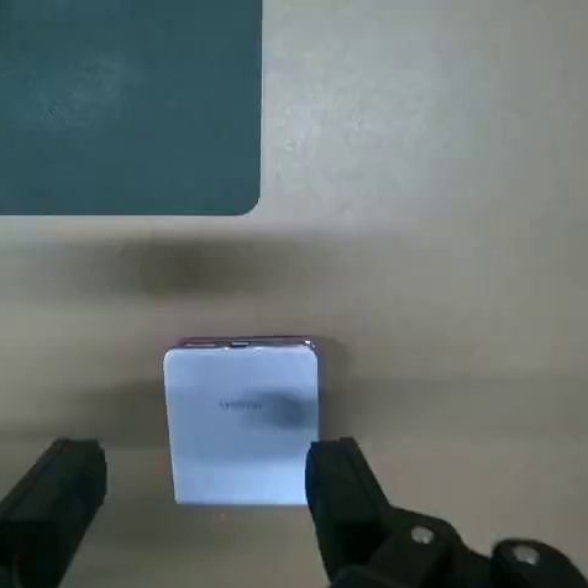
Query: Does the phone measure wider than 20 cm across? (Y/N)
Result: N
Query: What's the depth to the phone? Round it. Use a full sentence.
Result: The depth of the phone is 23 cm.
